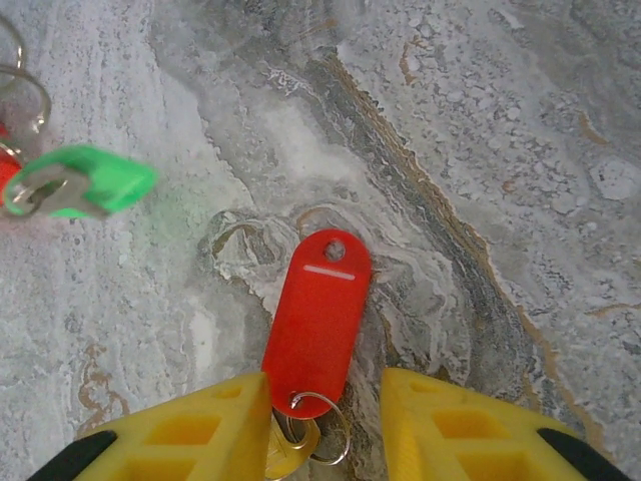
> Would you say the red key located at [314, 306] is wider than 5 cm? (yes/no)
No
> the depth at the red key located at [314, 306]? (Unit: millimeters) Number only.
99
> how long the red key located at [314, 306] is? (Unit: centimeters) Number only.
4.9
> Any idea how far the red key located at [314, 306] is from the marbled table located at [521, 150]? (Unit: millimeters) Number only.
67
